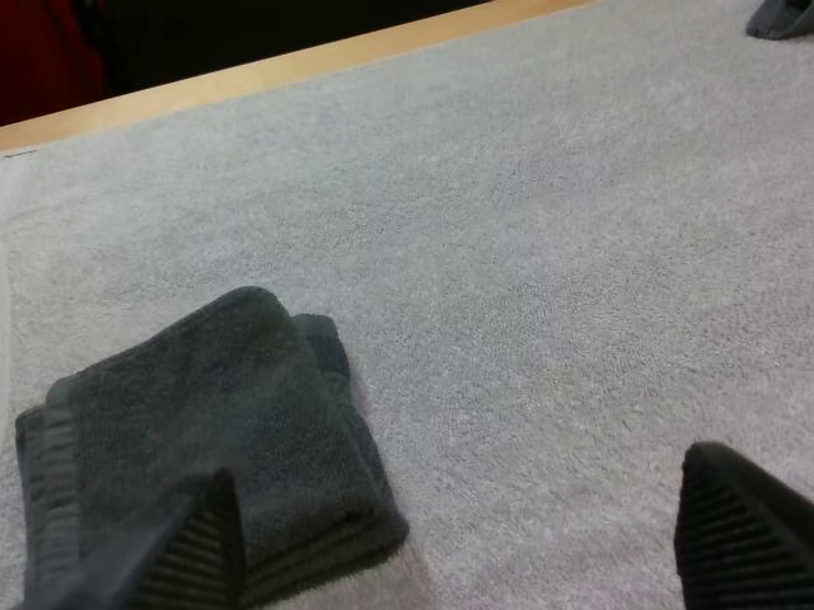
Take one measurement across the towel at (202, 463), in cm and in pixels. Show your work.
Actual span ≈ 14.6 cm
Edge pixels: (27, 526), (355, 409)
Span in the image = √((355 − 27)² + (526 − 409)²) = 348 px
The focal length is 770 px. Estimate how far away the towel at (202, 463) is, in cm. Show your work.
Distance from the camera = focal length × actual span ÷ span in the image = 770 × 14.6 ÷ 348 = 32.3 cm
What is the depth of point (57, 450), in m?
0.331
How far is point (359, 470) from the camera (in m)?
0.311
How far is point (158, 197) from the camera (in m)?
0.548
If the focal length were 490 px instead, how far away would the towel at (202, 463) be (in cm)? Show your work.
Distance from the camera = focal length × actual span ÷ span in the image = 490 × 14.6 ÷ 348 = 20.6 cm
